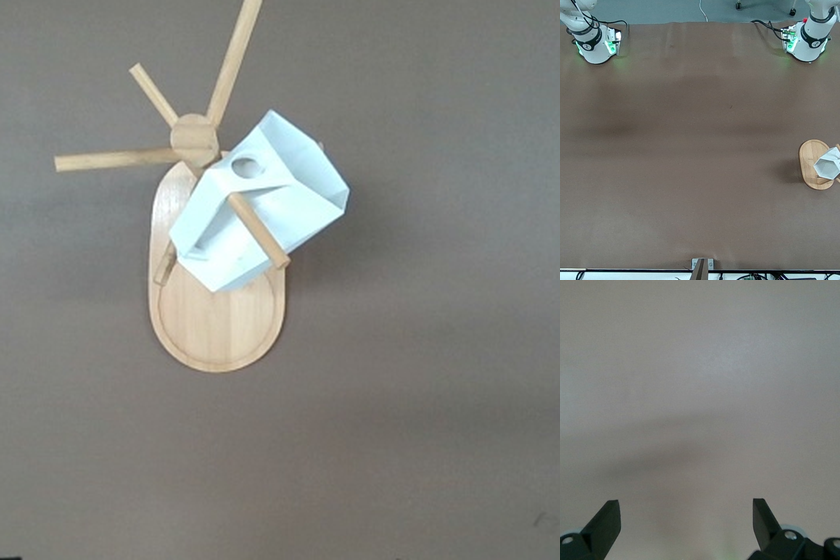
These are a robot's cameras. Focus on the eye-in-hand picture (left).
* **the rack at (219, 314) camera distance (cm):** 63.7
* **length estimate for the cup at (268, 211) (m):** 0.120
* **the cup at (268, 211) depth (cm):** 38.4
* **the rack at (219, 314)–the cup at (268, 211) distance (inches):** 10.2
